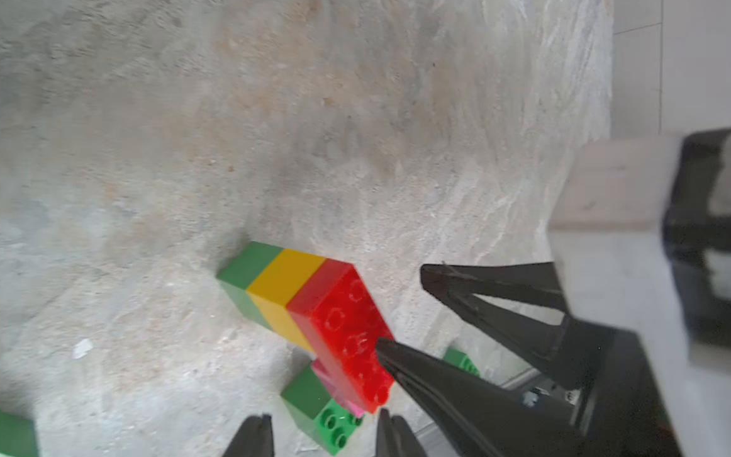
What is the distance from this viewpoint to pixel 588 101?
59.8 centimetres

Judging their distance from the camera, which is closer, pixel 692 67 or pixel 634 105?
pixel 692 67

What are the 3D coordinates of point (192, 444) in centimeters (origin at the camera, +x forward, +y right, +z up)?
(24.2, -10.0, -11.4)

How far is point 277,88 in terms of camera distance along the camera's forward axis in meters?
0.26

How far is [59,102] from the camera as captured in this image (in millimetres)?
180

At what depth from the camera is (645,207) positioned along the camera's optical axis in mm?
87

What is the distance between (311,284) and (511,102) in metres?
0.35

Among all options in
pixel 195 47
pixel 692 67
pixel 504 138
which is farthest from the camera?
pixel 692 67

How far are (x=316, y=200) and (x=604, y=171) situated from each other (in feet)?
0.69

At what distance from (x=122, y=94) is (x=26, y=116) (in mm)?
42

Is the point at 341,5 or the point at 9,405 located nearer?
the point at 9,405

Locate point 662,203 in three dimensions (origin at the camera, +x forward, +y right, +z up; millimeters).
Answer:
(86, 56, 5)

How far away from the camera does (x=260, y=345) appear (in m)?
0.27

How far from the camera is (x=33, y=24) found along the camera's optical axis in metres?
0.17

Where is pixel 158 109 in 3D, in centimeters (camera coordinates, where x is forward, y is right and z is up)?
(21.0, -11.0, 5.9)

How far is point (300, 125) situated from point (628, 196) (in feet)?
0.70

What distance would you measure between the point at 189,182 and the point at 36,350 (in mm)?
101

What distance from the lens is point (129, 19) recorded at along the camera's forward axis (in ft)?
0.64

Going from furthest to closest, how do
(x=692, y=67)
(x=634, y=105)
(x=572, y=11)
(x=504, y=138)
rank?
(x=634, y=105), (x=692, y=67), (x=572, y=11), (x=504, y=138)

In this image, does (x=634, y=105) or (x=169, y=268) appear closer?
(x=169, y=268)

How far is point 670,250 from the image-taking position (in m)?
0.08

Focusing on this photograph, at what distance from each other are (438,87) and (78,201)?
288 mm

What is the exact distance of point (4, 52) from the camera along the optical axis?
16.4cm
